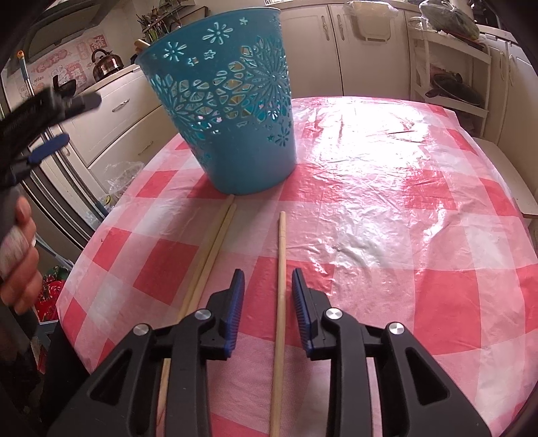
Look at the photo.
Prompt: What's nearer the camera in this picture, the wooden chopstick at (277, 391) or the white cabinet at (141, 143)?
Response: wooden chopstick

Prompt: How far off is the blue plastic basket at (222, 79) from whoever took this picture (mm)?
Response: 108

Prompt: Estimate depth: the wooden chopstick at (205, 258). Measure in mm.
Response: 159

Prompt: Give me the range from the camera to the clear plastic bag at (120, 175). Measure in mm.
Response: 849

